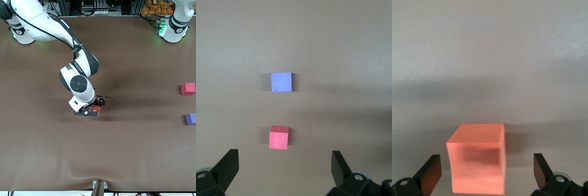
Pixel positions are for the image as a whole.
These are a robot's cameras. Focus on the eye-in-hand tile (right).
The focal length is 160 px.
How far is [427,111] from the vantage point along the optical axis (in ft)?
0.731

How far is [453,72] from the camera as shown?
0.678ft

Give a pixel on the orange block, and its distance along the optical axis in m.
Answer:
(477, 157), 0.158 m

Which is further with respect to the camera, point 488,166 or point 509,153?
point 509,153

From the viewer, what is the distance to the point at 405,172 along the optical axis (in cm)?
24.8

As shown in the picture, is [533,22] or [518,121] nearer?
[533,22]

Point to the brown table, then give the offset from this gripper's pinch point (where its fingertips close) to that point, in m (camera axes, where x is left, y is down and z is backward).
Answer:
(497, 61), offset (-0.011, -0.105, -0.033)

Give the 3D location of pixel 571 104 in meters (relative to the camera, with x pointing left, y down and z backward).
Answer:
(-0.103, 0.009, -0.194)

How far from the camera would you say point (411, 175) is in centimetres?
24.7

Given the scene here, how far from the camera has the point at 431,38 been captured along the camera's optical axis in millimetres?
203

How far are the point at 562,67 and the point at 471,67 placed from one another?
11.3 cm

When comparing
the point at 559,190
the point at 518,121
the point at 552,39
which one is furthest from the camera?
the point at 518,121

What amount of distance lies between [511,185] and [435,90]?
0.564ft

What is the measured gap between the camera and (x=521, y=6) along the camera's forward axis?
18.3cm

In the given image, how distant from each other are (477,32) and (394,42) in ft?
0.364

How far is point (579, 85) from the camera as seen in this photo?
188mm

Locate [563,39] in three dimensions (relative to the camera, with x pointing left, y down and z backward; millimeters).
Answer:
(-87, -70, -182)

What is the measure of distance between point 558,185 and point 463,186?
108 millimetres

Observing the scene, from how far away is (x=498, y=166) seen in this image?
156 millimetres
